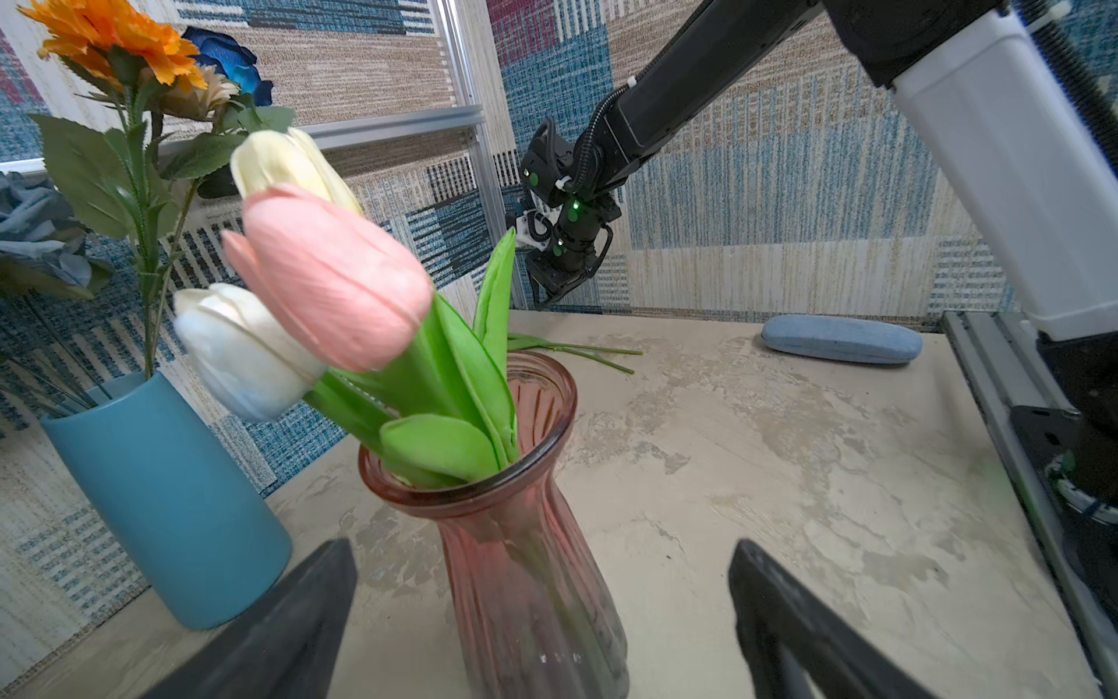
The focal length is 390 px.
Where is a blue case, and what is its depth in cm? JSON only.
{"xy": [859, 341], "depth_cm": 46.6}
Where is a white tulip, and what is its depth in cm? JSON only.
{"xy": [258, 370], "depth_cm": 11.7}
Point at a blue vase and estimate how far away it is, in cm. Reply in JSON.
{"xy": [161, 479], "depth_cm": 31.4}
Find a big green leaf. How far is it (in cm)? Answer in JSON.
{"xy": [83, 163], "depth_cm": 27.6}
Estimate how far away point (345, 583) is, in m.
0.089
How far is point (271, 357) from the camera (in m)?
0.118
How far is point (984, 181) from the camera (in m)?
0.253
